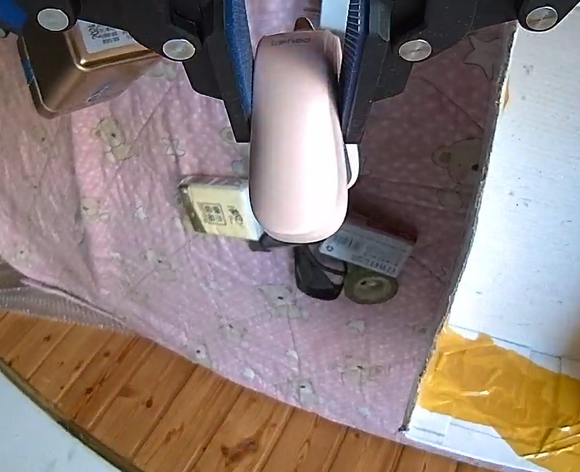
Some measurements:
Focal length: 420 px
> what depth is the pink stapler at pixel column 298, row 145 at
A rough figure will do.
It's 4 in away.
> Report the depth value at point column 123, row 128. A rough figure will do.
Somewhere near 16 in.
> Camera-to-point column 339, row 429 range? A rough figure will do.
It's 24 in away.
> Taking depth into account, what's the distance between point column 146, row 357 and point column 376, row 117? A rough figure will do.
About 25 in apart.
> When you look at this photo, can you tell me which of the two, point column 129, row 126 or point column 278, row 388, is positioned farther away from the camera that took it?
Point column 278, row 388, I'd say.
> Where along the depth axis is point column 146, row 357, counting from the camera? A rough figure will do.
It's roughly 28 in from the lens.
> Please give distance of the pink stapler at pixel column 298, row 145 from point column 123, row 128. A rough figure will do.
About 14 in.
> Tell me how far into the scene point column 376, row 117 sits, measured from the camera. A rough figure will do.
Maybe 11 in.
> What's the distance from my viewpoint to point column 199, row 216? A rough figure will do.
It's 16 in away.
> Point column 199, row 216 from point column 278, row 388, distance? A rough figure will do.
I get 13 in.
